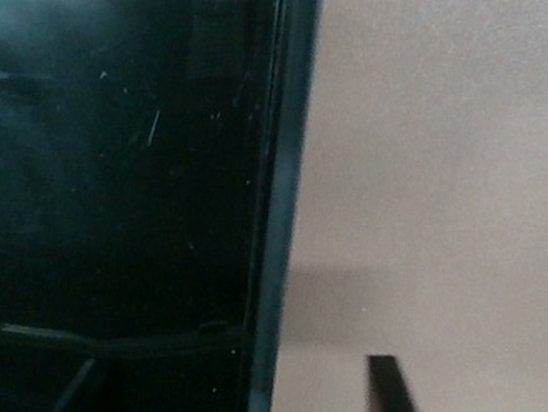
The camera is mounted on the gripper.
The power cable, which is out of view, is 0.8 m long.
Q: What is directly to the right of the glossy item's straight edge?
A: A plain beige surface
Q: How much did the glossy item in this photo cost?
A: The photo doesn't show a price, so I can't tell what it cost.
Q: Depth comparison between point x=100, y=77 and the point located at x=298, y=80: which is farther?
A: Point x=100, y=77 is the farther one.
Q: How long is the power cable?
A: The power cable is 0.8 m long.
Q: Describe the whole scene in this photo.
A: A glossy black item with a raised rim fills the left side, marked with specks, a light scratch and some reflections. A plain beige-grey surface covers the right side, with a soft shadow on it. A blurry dark tip, probably part of the gripper, pokes in at the bottom right.
